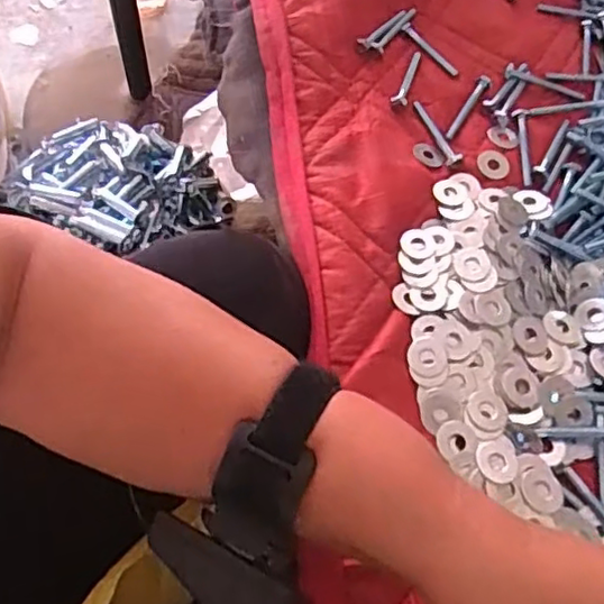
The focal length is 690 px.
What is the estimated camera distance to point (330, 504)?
0.936ft

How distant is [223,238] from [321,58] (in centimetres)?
16.9

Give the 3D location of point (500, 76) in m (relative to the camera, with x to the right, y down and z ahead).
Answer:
(0.144, -0.165, 0.481)

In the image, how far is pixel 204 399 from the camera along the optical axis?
0.971 feet

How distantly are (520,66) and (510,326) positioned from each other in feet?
0.663

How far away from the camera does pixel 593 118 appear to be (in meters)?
0.465

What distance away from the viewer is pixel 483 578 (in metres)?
0.273

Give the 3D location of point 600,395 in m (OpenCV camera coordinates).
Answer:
(0.162, 0.046, 0.402)

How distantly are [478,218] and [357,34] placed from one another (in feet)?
0.548

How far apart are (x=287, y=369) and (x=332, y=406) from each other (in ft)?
0.083

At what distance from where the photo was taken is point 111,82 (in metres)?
1.019

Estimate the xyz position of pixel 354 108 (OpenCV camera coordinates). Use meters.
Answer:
(0.036, -0.138, 0.467)

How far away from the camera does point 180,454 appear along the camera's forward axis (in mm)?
305

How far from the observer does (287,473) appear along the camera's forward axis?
0.941 feet

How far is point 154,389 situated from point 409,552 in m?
0.116

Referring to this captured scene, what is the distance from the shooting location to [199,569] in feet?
1.009

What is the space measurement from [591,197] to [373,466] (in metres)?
0.265

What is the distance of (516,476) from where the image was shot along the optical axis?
0.381m
